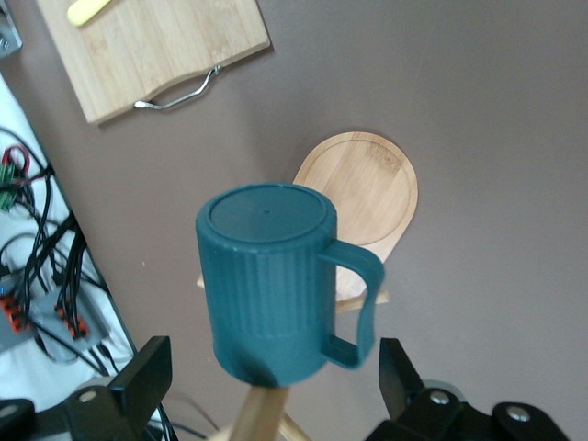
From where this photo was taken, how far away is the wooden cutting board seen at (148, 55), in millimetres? approximately 405 millimeters
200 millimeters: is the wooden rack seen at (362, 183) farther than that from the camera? yep
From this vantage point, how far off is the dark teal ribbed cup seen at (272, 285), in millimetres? approximately 175 millimeters
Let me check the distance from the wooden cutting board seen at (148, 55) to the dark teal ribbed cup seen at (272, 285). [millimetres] approximately 358 millimeters
